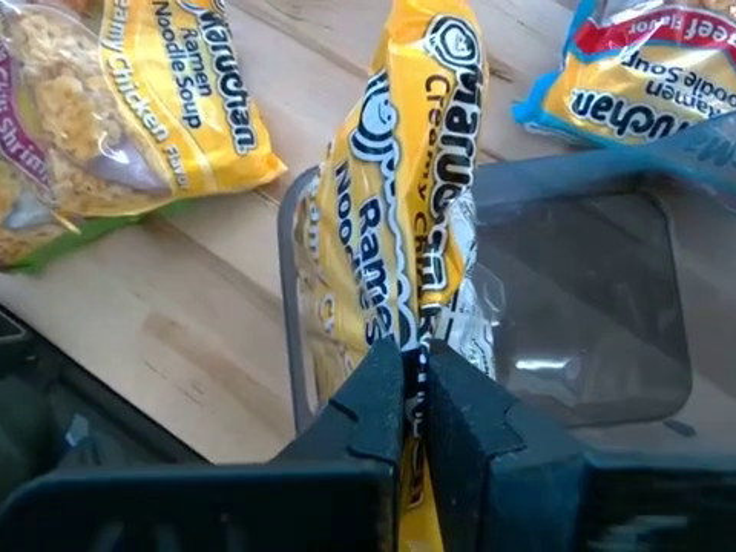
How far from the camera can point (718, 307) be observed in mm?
257

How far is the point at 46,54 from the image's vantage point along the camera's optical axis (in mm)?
239

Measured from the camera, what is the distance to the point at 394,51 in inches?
4.22

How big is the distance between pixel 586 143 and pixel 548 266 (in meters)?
0.066

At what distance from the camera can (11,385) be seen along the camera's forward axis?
27.7 centimetres

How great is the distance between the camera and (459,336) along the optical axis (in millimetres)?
109

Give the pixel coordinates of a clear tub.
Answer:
[663, 292]

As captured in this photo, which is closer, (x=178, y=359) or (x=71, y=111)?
(x=71, y=111)

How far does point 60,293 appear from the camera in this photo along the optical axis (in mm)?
289

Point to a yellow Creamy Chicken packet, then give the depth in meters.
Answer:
[420,183], 0.103 meters

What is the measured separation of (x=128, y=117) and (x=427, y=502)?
0.228m

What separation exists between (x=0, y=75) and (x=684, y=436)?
0.399 metres

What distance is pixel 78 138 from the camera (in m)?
0.231

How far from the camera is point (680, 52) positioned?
0.232 metres

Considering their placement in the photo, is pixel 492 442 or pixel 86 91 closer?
pixel 492 442

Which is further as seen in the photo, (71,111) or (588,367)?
(588,367)

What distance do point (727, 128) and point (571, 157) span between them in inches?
2.73

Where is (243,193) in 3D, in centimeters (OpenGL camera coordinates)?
(-7.1, 4.7, -28.4)

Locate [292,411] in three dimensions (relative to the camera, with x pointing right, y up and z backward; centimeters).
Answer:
(-4.2, -7.4, -27.2)
